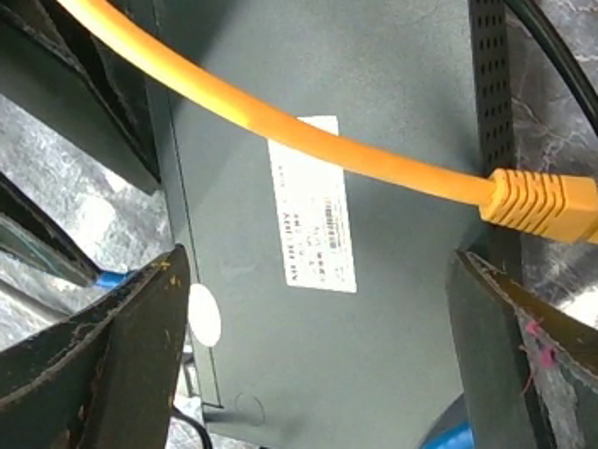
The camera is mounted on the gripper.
The distance between the lens and the white label at column 315, row 220 is 17 centimeters.
The depth of pixel column 520, row 125 is 16 centimeters.
Weighing pixel column 406, row 84 against pixel column 204, row 383 for camera distance, the nearer is pixel column 406, row 84.
Pixel column 551, row 337 is at a depth of 10 centimeters.
From the look of it, pixel column 231, row 155 is 18 centimeters from the camera.
The z-distance from the camera to pixel column 187, row 218 is 20 centimeters.
